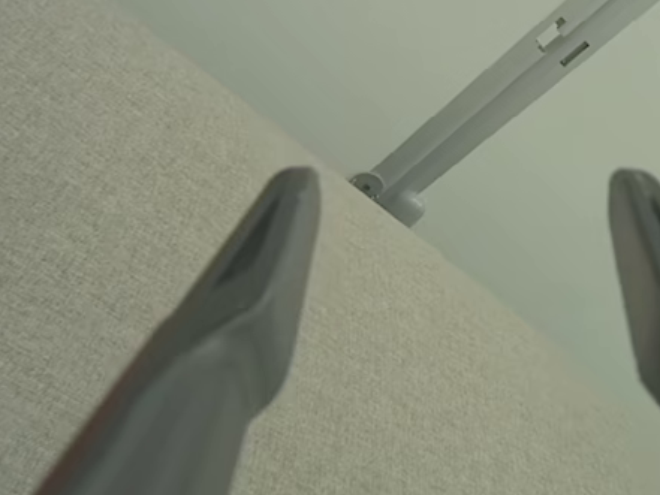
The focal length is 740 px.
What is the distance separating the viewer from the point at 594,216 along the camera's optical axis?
0.833m

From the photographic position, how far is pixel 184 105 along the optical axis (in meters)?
0.398

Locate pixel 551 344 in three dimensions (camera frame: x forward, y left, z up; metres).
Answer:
(0.562, -0.172, -0.076)

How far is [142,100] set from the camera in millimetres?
374

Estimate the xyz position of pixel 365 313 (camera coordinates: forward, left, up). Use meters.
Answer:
(0.394, -0.020, -0.034)

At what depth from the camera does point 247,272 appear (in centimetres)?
8.8

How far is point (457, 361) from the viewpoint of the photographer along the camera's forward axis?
1.405 feet

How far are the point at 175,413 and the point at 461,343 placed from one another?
0.386m

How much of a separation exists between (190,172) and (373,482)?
165 millimetres

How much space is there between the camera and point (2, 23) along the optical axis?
1.104ft

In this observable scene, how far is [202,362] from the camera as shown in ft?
0.256

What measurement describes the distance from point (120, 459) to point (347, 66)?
0.692m

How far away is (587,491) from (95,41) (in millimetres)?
378

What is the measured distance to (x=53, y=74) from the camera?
33.9cm

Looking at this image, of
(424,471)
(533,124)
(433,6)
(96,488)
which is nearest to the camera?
(96,488)

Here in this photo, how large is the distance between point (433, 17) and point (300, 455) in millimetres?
503

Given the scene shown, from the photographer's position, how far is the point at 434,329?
43.4 cm

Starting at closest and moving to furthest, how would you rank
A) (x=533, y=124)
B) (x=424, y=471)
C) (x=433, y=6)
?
1. (x=424, y=471)
2. (x=433, y=6)
3. (x=533, y=124)

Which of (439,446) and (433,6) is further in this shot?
(433,6)

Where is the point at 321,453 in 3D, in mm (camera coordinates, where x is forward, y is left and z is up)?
(312, 2, -83)

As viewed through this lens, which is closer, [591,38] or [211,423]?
[211,423]

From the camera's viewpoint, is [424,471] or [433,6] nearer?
[424,471]

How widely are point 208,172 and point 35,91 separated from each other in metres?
0.087
